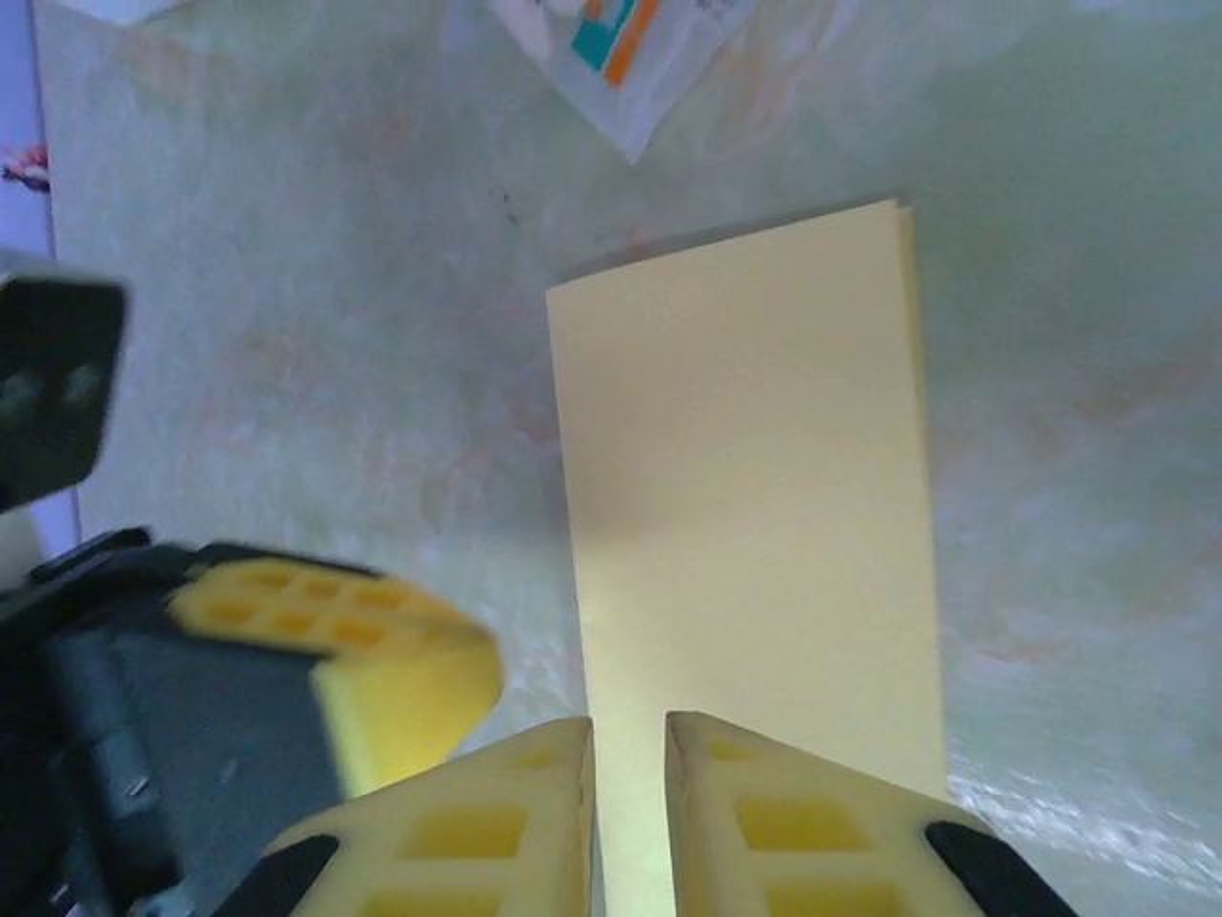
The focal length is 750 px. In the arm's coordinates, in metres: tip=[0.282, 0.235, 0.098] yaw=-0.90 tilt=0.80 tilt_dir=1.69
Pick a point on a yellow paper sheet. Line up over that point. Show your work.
Yellow paper sheet: pixel (739, 392)
Where the gripper would land: (900, 610)
Gap right in the picture ≈ -0.038 m
Gap up in the picture ≈ 0.048 m
Picture right, in the arm's axes = (cos(yaw), sin(yaw)) = (cos(-0.90), sin(-0.90)) = (0.622, -0.783)
Picture up, in the arm's axes = (-sin(yaw), cos(yaw)) = (0.783, 0.622)
Move = gap right × picture right + gap up × picture up = -0.038 × (0.622, -0.783) + 0.048 × (0.783, 0.622) = (0.014, 0.060) m
Target = tip + move = (0.282, 0.235) + (0.014, 0.060) = (0.296, 0.295) m
Length of the move = √(0.014² + 0.060²) = 0.062 m
Lined up to begin with (within 0.02 m)? 0.062 ≥ 0.02, so no
